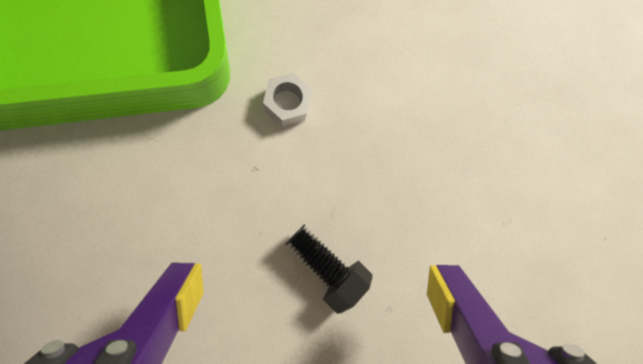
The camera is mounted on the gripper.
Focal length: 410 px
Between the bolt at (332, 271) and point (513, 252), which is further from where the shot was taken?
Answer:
Between point (513, 252) and the bolt at (332, 271), the more distant from the lens is point (513, 252).
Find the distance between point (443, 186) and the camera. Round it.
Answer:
The camera sees point (443, 186) at a depth of 19 centimetres.
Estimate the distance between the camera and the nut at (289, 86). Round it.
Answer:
Looking through the camera, the nut at (289, 86) is about 18 centimetres away.
